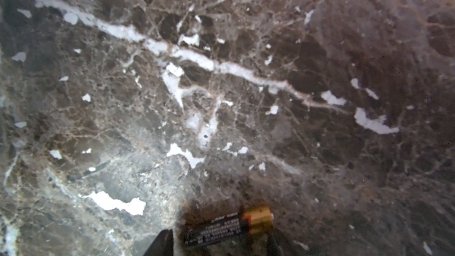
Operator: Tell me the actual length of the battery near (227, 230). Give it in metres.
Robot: I make the battery near (227, 230) about 0.044 m.
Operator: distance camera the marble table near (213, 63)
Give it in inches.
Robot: It's roughly 4.1 in from the lens.
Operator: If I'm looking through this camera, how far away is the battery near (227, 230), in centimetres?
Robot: Close to 9.5 cm.
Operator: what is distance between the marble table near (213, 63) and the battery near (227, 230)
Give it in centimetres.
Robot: 7.7 cm
